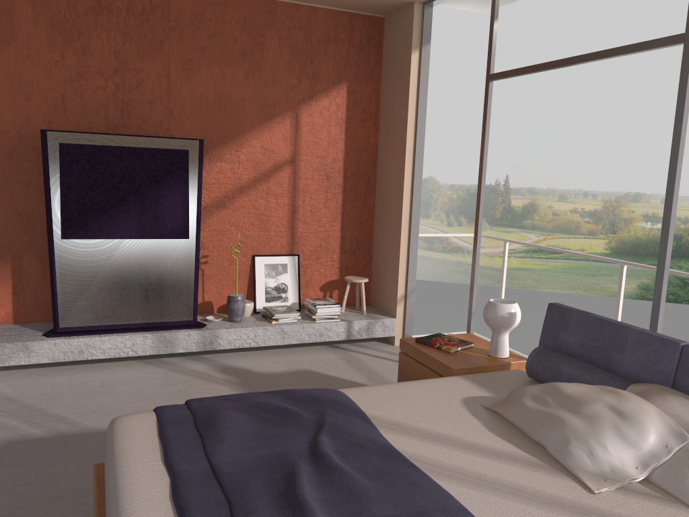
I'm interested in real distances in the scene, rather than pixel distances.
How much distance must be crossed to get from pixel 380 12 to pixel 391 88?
732 mm

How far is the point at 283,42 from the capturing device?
18.0 feet

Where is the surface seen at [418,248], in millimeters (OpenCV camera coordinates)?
(2828, -371, 22696)

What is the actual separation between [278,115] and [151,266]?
1.84 m

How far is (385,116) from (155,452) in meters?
4.33

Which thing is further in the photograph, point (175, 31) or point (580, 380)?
point (175, 31)

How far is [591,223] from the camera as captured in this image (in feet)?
68.5

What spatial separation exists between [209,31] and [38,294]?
2.68 m

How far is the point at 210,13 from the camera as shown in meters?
5.19

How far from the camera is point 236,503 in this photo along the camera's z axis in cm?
187

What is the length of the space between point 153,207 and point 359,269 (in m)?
2.20

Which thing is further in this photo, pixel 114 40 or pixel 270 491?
pixel 114 40

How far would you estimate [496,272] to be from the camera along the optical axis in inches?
866

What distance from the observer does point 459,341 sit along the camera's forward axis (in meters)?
3.84

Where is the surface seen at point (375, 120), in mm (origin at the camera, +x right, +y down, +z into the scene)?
(305, -1378, 5948)

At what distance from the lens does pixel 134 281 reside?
15.8ft

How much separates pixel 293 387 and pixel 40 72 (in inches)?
126

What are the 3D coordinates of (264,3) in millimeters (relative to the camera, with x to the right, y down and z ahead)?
(-716, -2286, 5356)

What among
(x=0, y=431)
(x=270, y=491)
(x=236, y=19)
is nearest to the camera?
(x=270, y=491)

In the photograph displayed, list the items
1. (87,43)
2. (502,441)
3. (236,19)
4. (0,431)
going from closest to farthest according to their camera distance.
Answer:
1. (502,441)
2. (0,431)
3. (87,43)
4. (236,19)

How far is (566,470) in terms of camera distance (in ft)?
7.35

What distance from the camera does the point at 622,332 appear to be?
2905mm

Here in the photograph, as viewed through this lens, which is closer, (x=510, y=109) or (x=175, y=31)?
(x=175, y=31)
